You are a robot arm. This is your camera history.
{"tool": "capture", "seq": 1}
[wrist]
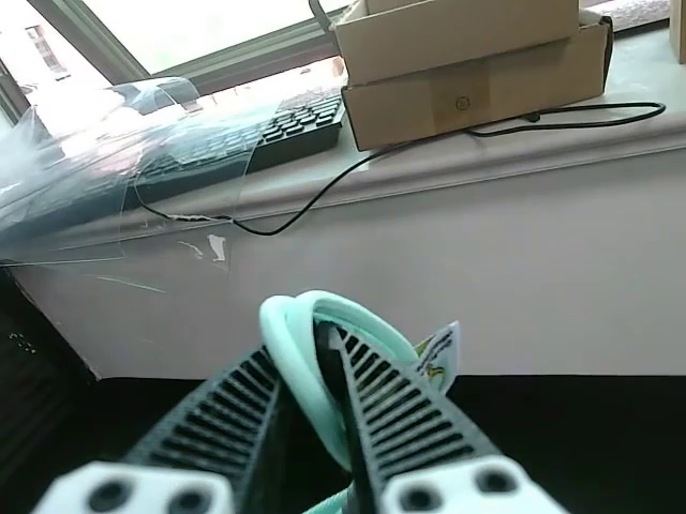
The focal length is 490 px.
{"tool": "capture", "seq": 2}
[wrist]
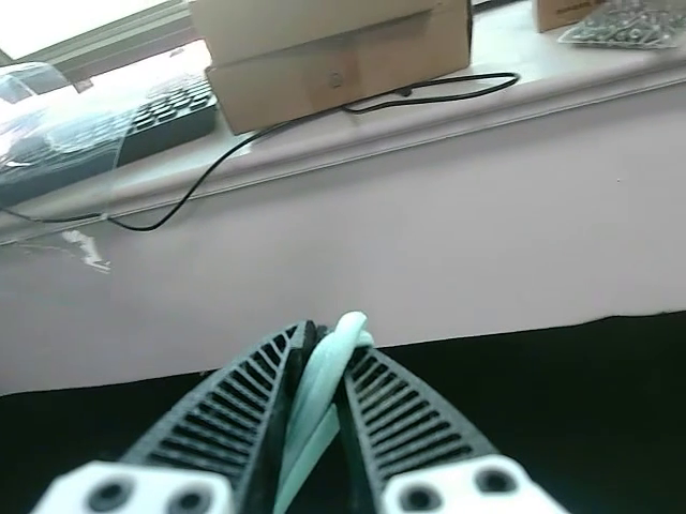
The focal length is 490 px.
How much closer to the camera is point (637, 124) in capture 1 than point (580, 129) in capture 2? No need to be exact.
67 mm.
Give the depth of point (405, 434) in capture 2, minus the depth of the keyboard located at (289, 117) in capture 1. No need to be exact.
-403 mm.
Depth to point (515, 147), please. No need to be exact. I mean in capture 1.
About 367 mm.
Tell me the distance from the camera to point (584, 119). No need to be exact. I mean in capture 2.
About 401 mm.
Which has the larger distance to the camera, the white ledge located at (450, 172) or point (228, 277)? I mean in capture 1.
Point (228, 277).
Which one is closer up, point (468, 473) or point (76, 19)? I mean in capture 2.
Point (468, 473).
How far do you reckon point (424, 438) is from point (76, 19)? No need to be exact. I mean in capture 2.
About 773 mm.
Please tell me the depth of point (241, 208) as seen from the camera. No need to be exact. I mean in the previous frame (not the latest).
About 451 mm.
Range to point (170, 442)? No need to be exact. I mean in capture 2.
About 89 mm.
